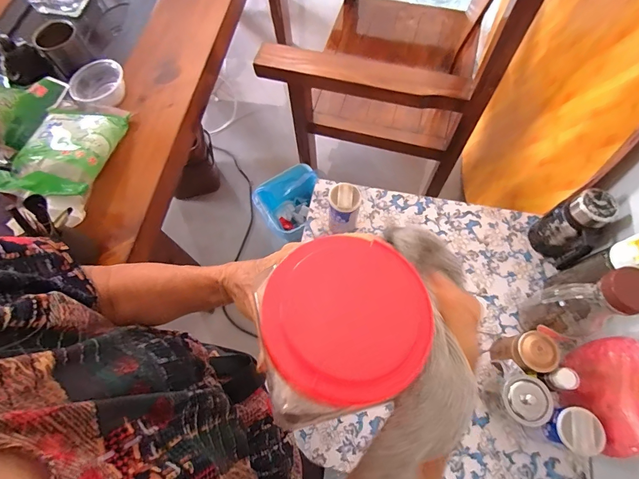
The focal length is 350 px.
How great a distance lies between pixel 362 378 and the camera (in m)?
0.17

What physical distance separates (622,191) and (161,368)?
2.645ft

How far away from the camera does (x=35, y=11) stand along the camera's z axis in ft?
2.88

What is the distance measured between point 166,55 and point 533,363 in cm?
99.0

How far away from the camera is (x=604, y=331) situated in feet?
2.00

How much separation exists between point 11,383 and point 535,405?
0.65 metres

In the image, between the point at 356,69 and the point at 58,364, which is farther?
the point at 356,69

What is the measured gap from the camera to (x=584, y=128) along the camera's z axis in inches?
28.29

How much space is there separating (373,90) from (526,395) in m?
0.72

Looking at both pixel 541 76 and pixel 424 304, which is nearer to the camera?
pixel 424 304

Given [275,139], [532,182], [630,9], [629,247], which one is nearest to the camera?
[629,247]

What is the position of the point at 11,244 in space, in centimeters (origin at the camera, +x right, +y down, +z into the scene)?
(-24.9, 0.4, 28.1)

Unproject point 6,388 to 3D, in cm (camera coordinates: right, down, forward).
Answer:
(-17.5, 8.3, 19.4)

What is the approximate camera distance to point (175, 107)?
0.75 m

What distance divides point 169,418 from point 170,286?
11.4 centimetres

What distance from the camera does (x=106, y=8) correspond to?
906 mm

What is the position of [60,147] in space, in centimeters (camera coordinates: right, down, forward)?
(-47.4, -16.9, 63.5)

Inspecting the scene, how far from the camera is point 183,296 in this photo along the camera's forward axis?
1.078 ft

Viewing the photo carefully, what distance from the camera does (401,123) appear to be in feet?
3.52

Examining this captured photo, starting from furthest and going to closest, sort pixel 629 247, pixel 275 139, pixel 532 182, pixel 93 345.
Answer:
pixel 275 139
pixel 532 182
pixel 629 247
pixel 93 345

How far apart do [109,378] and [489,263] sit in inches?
28.66

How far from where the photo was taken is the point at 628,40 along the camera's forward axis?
0.65m
